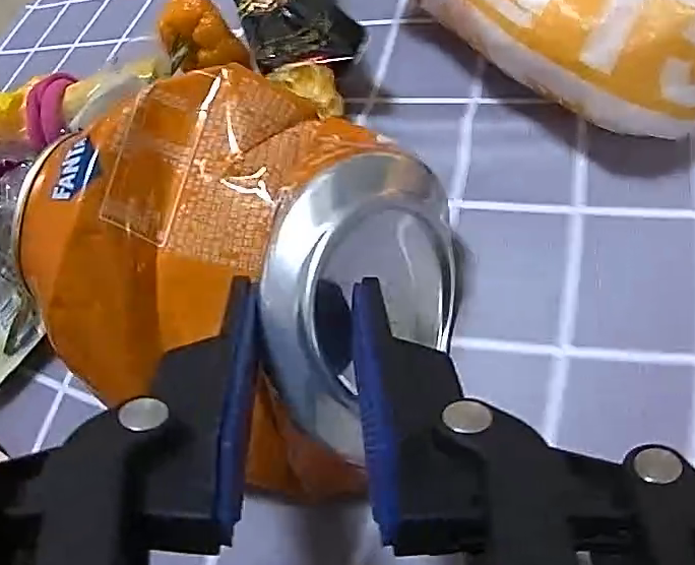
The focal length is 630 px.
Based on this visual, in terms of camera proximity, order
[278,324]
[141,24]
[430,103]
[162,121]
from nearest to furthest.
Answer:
[278,324] → [162,121] → [430,103] → [141,24]

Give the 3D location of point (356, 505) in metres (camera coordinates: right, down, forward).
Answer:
(0.002, 0.051, 0.137)

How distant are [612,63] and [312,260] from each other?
85 millimetres

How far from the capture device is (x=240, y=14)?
0.23m

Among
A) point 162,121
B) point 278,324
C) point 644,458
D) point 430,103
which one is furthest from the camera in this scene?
point 430,103

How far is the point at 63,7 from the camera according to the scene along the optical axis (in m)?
0.30

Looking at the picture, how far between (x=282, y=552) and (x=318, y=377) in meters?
0.05

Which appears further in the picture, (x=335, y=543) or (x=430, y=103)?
(x=430, y=103)

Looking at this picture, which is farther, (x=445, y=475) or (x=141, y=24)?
(x=141, y=24)

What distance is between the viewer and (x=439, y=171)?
0.17 metres

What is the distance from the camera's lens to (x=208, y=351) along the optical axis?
0.10 m

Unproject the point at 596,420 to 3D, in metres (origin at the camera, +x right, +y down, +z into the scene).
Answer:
(0.054, 0.032, 0.129)

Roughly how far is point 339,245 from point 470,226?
52 millimetres

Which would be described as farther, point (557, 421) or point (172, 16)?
point (172, 16)

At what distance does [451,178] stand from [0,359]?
0.499 feet

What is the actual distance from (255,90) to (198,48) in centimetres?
6.8

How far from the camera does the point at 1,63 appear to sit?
29.1 centimetres

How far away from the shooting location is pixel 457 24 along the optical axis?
0.552 ft

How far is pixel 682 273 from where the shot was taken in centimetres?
13.7

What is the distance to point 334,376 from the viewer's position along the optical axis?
0.12 m

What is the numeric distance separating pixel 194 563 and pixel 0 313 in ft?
0.36

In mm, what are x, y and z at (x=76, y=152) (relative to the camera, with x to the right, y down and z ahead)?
(-65, -29, 139)

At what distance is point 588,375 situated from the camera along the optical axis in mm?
135
